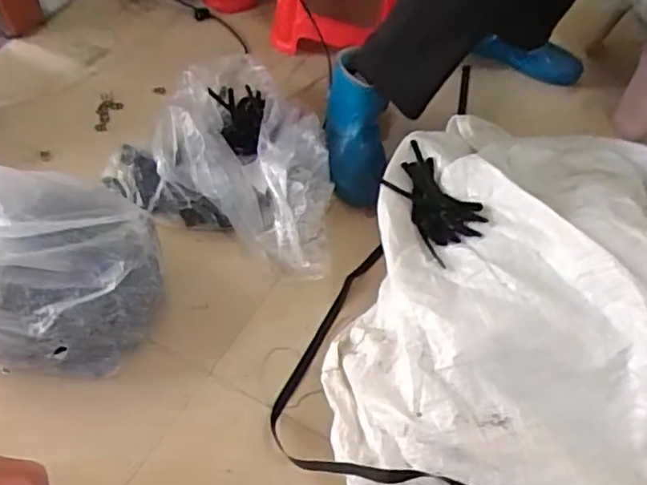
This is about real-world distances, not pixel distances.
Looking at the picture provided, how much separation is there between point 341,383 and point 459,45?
50.6 cm

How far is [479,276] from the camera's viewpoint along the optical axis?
28.32 inches

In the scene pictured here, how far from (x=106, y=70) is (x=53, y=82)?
0.328 feet

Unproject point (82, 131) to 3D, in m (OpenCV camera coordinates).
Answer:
(-0.433, -0.198, 1.118)

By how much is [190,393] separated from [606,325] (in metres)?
0.517

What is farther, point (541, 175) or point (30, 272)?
point (541, 175)

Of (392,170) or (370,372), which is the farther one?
(392,170)

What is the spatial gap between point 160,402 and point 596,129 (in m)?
0.920

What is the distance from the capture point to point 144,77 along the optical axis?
1.194 metres

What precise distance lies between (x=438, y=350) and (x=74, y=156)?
0.722 meters

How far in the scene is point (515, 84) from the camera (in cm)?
121.0

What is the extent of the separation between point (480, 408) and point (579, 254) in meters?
0.217

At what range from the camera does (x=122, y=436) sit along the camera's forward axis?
75.8cm

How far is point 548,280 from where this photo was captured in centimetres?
73.0

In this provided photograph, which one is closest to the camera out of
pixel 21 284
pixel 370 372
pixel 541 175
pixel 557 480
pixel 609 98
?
pixel 557 480

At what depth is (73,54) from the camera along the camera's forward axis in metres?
1.208

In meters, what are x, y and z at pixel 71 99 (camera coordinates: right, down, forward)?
(-0.467, -0.264, 1.155)

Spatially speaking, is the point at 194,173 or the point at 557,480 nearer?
the point at 557,480

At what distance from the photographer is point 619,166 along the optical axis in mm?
1049

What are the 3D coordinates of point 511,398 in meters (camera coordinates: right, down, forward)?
(0.196, 0.163, 0.633)

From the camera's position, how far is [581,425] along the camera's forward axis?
2.085 ft

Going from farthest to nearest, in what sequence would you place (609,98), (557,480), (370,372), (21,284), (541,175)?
(609,98), (541,175), (21,284), (370,372), (557,480)

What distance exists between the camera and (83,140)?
109.7 cm
